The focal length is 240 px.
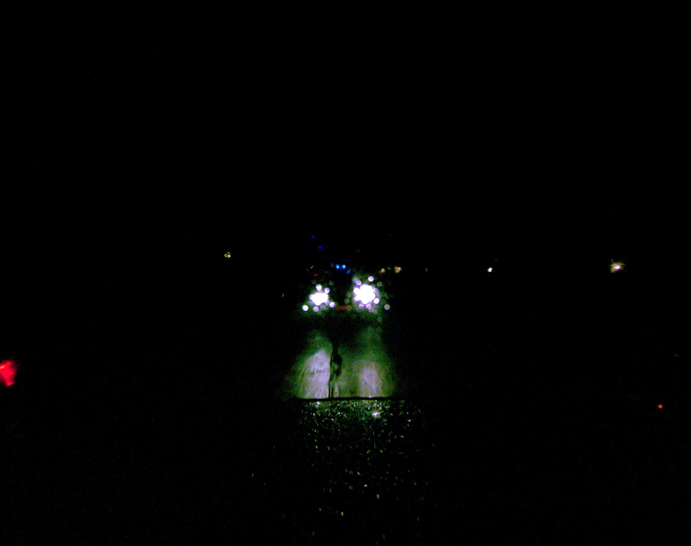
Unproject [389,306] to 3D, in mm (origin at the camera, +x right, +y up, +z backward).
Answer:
(1996, -1433, -11254)

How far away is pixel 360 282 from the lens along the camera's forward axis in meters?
9.11

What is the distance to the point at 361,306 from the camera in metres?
7.89

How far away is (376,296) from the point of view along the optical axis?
1613cm

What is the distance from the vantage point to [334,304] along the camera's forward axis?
24.4ft

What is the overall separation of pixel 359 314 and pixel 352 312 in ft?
0.73

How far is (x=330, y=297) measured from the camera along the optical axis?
739 cm

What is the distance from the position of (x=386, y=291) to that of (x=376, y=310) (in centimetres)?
963

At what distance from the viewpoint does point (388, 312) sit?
32.2 ft

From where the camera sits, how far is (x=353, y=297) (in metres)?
7.43

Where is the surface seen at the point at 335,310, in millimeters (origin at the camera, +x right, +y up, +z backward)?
(-326, -1027, -7079)

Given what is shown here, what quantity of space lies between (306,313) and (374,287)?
15541 mm

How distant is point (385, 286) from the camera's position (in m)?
26.0

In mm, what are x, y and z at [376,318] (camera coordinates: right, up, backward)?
(1032, -1521, -8540)

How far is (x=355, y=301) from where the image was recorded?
7.35 m
